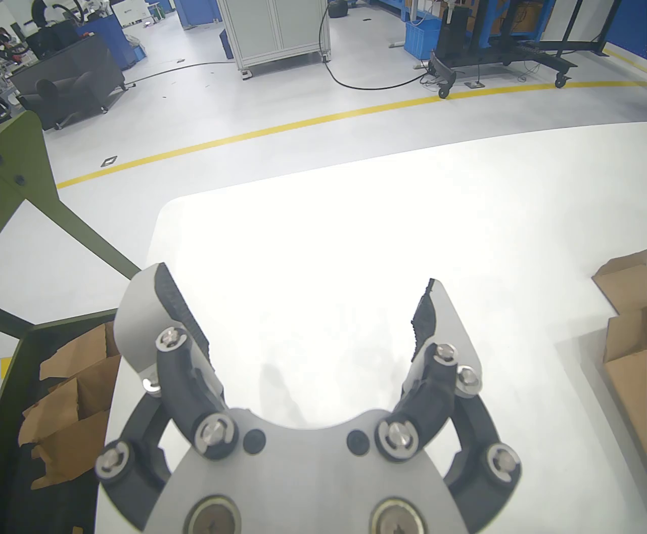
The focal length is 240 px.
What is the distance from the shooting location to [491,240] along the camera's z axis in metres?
0.267

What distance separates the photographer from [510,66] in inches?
74.31

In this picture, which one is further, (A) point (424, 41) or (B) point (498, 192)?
(A) point (424, 41)

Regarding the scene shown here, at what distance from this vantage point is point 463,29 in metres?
1.547

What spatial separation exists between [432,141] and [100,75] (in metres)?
3.216

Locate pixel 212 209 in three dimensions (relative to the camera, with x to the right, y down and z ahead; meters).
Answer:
(-0.139, -0.090, 0.346)

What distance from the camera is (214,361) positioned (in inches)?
9.06

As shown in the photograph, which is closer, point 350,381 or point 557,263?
point 350,381

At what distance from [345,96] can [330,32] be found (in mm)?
2047

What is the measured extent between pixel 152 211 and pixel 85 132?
5.869 ft

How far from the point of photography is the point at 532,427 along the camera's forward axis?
0.574ft

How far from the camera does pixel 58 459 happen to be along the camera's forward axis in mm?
311

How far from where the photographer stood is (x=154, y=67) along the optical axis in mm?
2937

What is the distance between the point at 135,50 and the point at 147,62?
335 millimetres

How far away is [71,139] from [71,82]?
0.552 metres

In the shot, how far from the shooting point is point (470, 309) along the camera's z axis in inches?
9.05

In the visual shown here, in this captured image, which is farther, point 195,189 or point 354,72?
point 354,72

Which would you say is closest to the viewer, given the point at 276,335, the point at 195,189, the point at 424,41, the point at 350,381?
the point at 350,381

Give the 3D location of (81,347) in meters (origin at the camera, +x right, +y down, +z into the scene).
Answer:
(-0.443, 0.147, 0.443)

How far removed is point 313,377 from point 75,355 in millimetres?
503

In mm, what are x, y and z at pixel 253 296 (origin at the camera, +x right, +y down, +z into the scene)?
(-61, 27, 265)

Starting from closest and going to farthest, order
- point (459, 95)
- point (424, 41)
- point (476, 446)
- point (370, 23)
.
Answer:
point (476, 446) → point (459, 95) → point (424, 41) → point (370, 23)

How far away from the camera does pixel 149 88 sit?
2552mm
